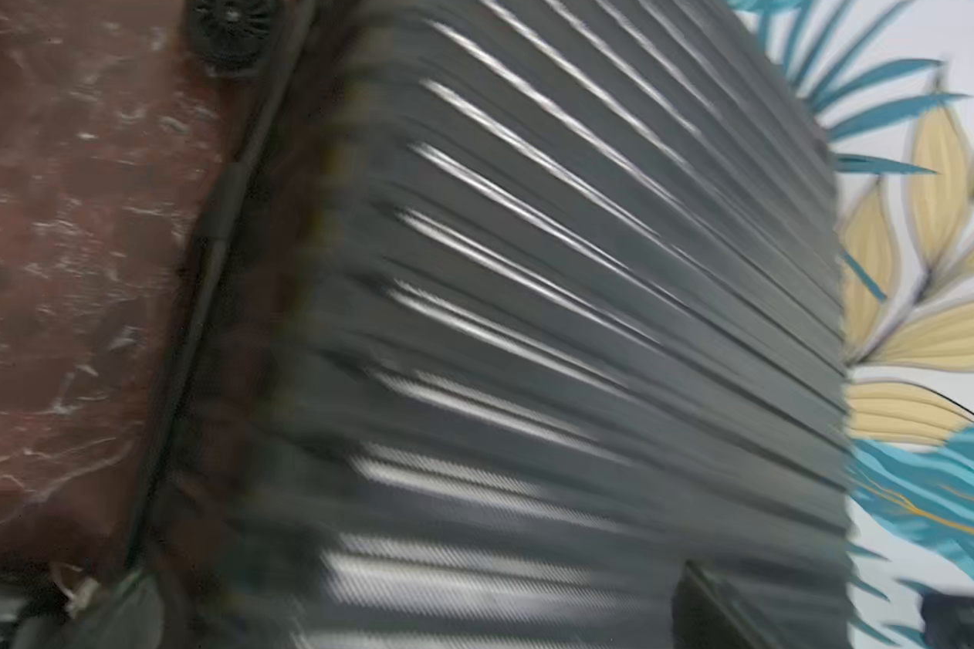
Determine how far the end effector tips are from the wheel at (230, 13). Measure in centimetres. Format: JSON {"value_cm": 35}
